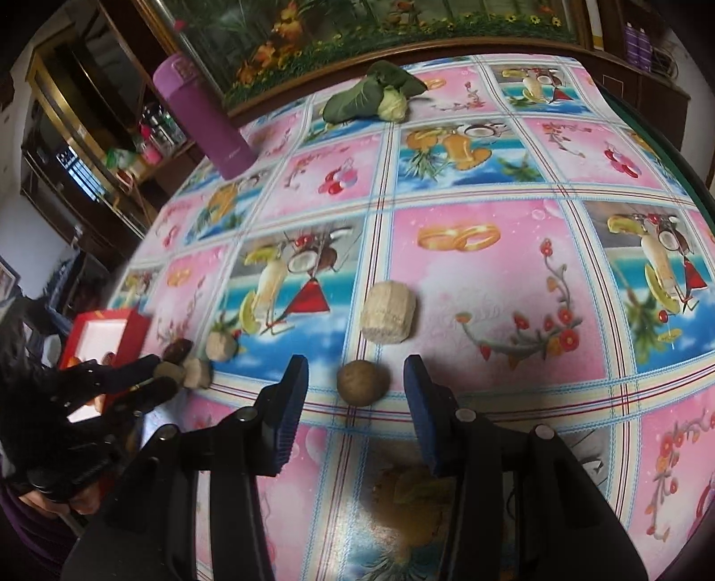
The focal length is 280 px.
* **the brown round fruit seen at (x=361, y=382) z-depth:** 12.5 cm
* **extra camera distance the surface at (x=143, y=429) compared to the surface at (x=265, y=493):** 5.5 cm
